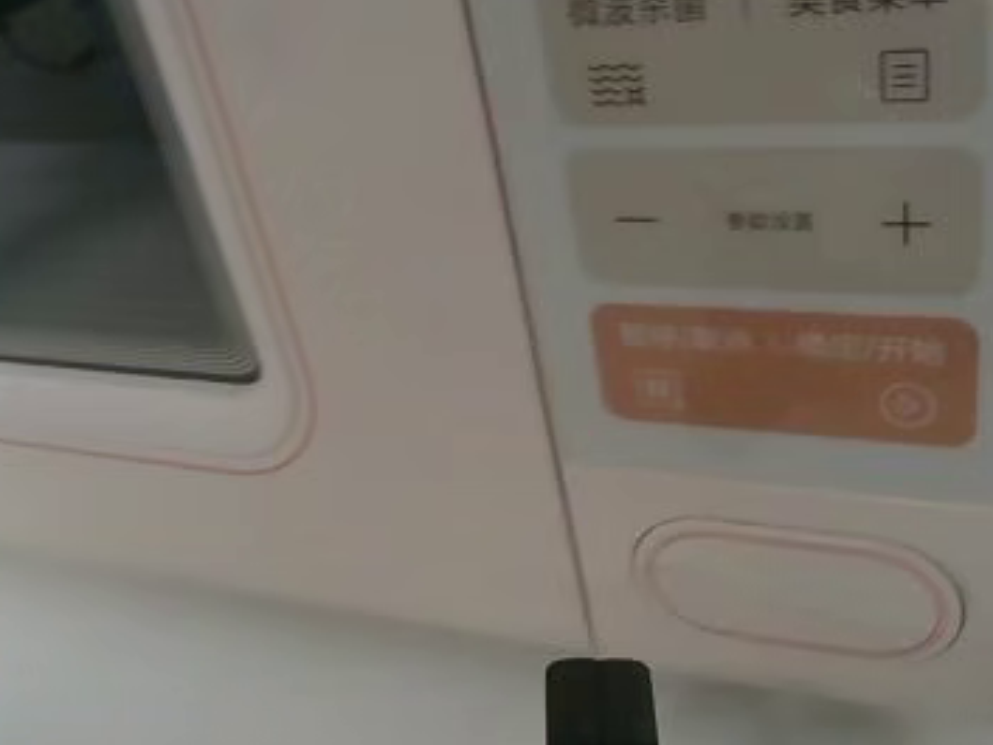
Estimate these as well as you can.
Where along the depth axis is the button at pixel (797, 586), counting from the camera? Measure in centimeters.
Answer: 19.3 cm
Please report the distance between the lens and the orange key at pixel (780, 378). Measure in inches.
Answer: 6.8 in
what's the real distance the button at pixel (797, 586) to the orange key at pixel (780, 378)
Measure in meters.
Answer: 0.044 m
